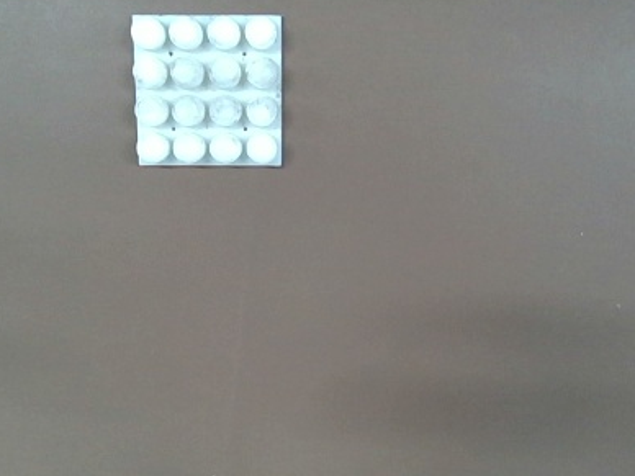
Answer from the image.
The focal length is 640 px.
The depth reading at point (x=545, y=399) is 0.613m.
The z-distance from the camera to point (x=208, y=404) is 0.607m.
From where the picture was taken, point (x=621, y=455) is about 0.623m away.
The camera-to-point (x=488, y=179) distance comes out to 0.578m.
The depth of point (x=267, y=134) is 0.563m.
